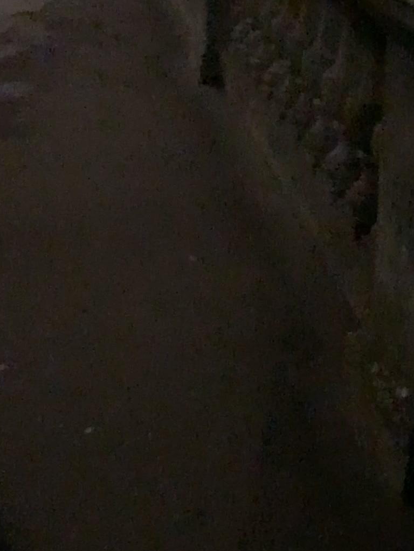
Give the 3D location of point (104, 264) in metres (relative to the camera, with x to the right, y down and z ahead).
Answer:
(-0.34, -0.04, 2.91)

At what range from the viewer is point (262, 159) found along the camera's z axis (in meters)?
3.58

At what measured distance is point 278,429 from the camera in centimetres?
211

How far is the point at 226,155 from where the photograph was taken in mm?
3693

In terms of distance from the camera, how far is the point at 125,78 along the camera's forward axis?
193 inches

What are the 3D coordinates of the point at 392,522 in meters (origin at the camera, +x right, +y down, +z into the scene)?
(0.39, 0.52, 1.81)

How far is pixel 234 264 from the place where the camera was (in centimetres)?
285

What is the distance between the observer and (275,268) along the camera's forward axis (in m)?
2.81

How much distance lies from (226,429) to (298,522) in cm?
35

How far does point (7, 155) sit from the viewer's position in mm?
3911

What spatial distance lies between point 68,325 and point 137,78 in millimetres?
2618

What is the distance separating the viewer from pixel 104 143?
12.9 feet

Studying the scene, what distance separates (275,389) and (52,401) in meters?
0.57

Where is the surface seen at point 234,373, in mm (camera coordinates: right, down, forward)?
(74, 262, 2318)

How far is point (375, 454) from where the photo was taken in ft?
6.44
